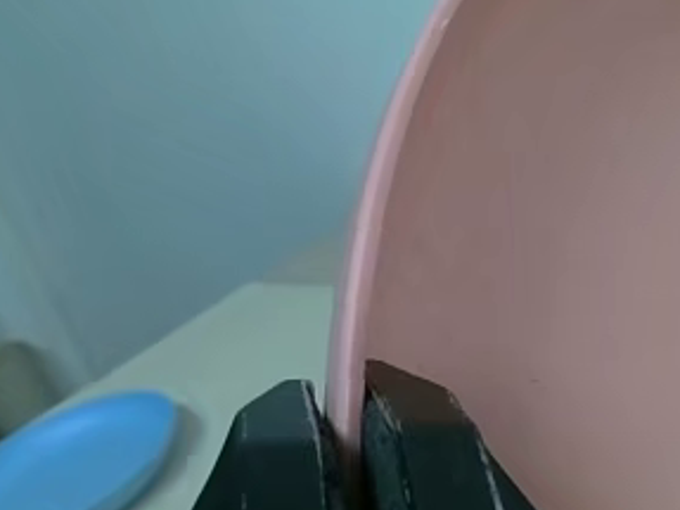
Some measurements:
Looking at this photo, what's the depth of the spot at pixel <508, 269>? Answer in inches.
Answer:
Roughly 4.7 inches from the viewpoint.
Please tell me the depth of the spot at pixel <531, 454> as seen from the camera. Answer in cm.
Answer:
11.7 centimetres from the camera.
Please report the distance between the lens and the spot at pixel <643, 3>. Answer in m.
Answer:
Somewhere near 0.135 metres.
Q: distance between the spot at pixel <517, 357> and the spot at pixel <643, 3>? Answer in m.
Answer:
It comes to 0.053 metres.
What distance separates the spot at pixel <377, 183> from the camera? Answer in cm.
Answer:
9.0 centimetres, roughly.
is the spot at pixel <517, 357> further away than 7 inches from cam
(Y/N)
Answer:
N
